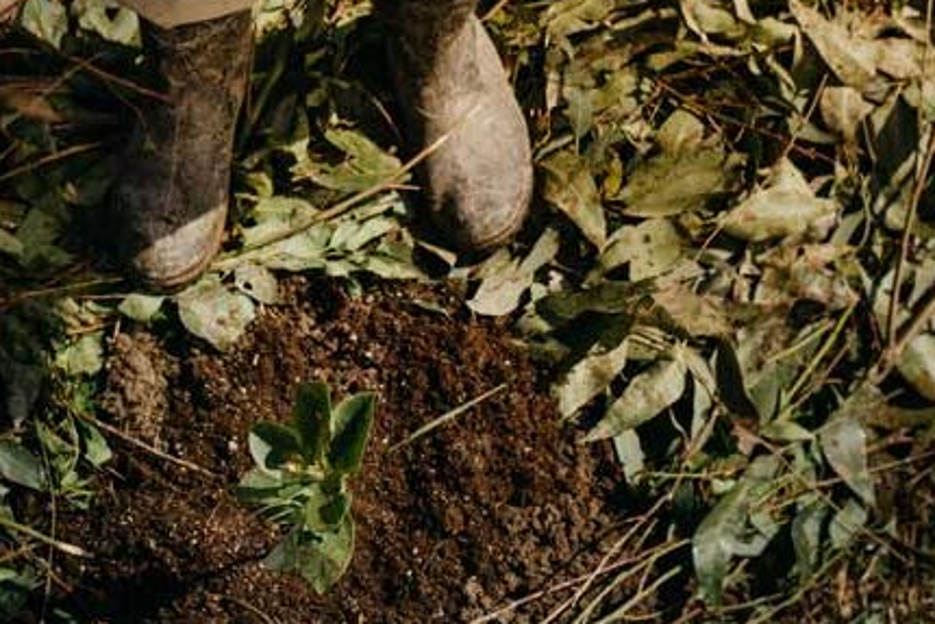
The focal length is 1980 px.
the green leaf @ [677, 181] real width	0.06 m.
estimated width of the plant leaf @ [644, 398]	0.04 m.
longest extent of the green leaf @ [677, 181]	0.12 m.
bigger in real life the plant leaf @ [644, 398] or the small plant sprout	The small plant sprout.
the plant leaf @ [644, 398] depth estimate	1.90 m.
